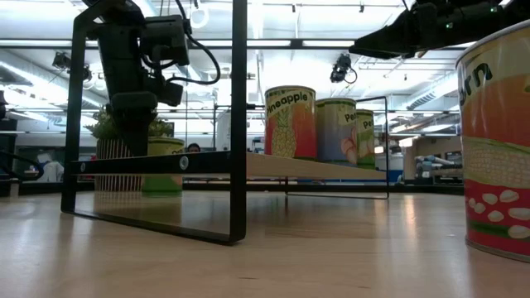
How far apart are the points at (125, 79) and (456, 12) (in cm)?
50.1
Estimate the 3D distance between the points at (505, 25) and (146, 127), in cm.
54.2
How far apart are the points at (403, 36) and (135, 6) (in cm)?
39.1
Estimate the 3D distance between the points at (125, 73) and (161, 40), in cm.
7.2
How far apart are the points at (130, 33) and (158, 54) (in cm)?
4.9
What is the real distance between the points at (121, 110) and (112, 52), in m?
0.115
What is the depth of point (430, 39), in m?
0.353
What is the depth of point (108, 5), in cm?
39.7
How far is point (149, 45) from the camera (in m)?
0.410
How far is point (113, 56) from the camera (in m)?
0.400
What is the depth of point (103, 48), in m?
0.401
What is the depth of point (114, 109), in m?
0.342
